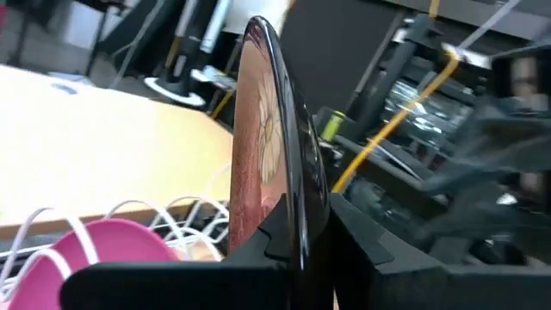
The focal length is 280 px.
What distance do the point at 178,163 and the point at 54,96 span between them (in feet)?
1.389

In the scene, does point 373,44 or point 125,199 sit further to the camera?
point 373,44

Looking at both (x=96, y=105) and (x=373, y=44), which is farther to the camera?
(x=373, y=44)

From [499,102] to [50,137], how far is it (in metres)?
0.801

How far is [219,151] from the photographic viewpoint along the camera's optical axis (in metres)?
1.125

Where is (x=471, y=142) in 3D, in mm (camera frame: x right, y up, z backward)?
(145, 11, -207)

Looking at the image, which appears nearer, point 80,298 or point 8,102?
point 80,298

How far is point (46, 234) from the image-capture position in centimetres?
41.5

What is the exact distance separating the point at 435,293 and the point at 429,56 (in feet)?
3.066

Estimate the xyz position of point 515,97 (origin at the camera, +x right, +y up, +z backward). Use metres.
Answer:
(0.173, 0.044, -0.201)

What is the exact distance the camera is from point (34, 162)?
0.526 m

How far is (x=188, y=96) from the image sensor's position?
209.1 centimetres

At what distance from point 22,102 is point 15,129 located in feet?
0.578

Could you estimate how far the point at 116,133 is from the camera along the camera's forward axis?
2.638ft

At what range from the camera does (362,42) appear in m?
2.781

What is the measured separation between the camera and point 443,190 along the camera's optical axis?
0.640 feet

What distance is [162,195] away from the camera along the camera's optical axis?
0.635 meters
